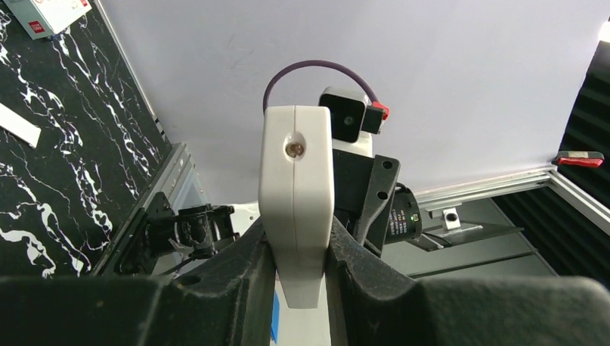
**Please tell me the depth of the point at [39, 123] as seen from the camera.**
~38.9 centimeters

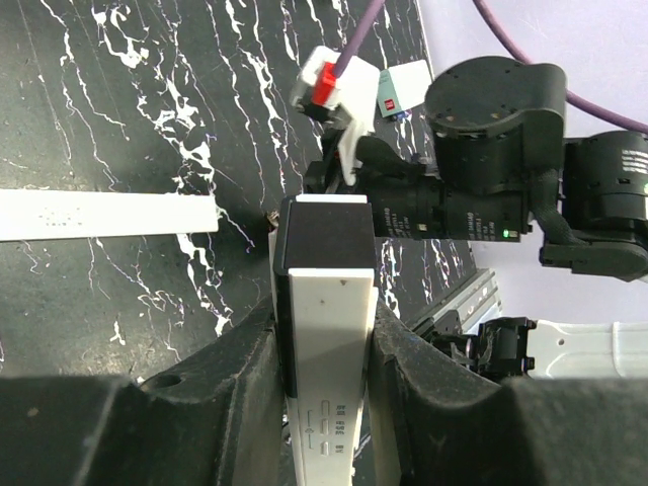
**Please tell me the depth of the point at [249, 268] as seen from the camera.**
~37.5 centimeters

